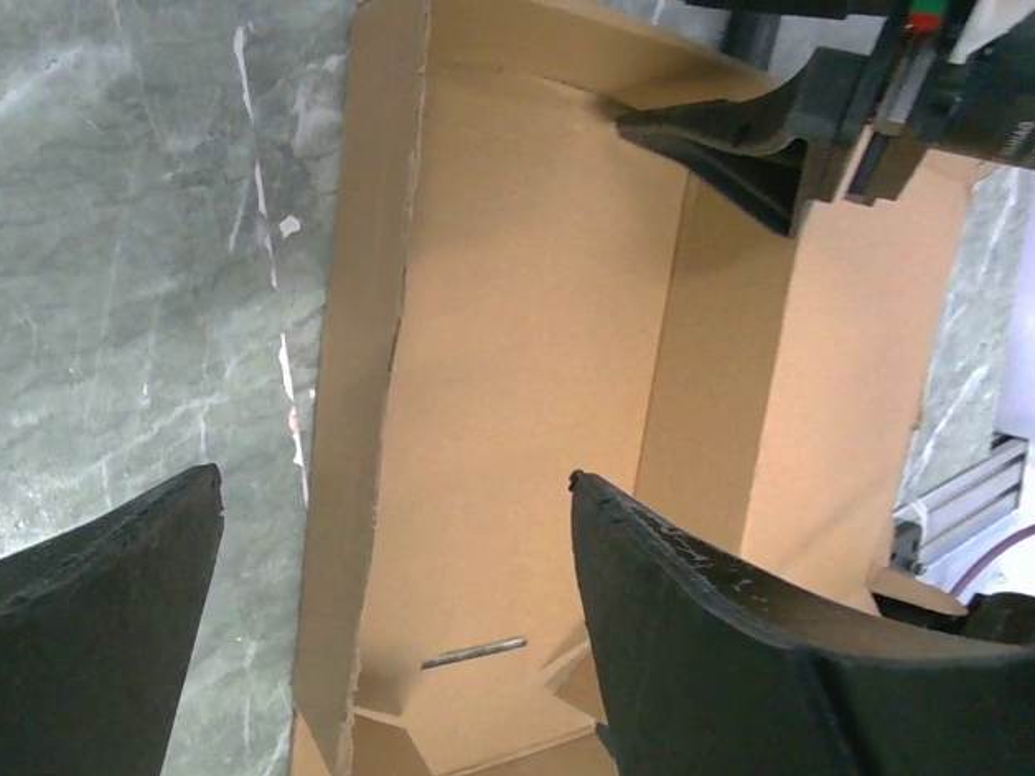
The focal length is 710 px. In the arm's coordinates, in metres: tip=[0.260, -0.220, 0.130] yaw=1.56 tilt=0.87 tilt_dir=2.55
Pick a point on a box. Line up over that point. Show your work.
Box: pixel (582, 325)
Where the gripper would land: (224, 393)
Offset right in the image ≈ 0.163 m
Offset up in the image ≈ 0.017 m
Image right, in the arm's axes = (cos(yaw), sin(yaw)) = (cos(1.56), sin(1.56)) = (0.011, 1.000)
Image up, in the arm's axes = (-sin(yaw), cos(yaw)) = (-1.000, 0.011)
Move = offset right · image right + offset up · image up = 0.163 · (0.011, 1.000) + 0.017 · (-1.000, 0.011) = (-0.015, 0.163) m
Goal = tip + move = (0.260, -0.220) + (-0.015, 0.163) = (0.245, -0.057) m
Length of the move = √((-0.015)² + 0.163²) = 0.164 m
Already lined up (within 0.02 m)? 0.164 ≥ 0.02, so no
